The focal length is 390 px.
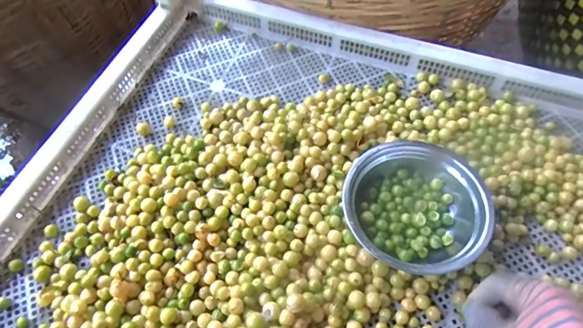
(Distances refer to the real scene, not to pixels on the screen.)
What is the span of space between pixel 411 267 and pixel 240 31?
46.1 centimetres

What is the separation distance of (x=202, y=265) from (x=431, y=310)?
0.824ft

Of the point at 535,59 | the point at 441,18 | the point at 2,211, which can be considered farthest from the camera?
the point at 535,59

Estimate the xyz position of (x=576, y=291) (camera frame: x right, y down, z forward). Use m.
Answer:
(0.301, 0.135, 0.414)

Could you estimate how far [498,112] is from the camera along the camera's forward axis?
1.721 feet

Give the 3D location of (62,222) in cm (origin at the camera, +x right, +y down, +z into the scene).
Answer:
(-27.7, 7.0, 47.5)

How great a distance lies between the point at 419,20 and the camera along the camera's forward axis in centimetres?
59.2

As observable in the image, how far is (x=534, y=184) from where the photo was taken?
0.467m

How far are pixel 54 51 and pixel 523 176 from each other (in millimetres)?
763

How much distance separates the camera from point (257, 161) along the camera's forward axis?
486 millimetres

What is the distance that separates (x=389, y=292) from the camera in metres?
0.426

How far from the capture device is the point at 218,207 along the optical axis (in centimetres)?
46.7

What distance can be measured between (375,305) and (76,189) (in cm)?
39.0

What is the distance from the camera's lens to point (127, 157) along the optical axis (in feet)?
1.720

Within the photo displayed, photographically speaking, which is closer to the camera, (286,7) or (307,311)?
(307,311)

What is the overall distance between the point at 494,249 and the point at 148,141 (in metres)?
0.457

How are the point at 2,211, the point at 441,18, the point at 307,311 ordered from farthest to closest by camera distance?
the point at 441,18
the point at 2,211
the point at 307,311

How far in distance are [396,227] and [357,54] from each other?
298mm

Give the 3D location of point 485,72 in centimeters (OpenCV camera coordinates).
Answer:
(27.3, -12.9, 55.1)

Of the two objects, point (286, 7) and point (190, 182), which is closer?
point (190, 182)

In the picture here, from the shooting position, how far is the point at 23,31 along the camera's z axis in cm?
62.6

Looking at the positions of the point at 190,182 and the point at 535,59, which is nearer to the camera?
the point at 190,182

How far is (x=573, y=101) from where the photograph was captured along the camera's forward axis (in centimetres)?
53.0
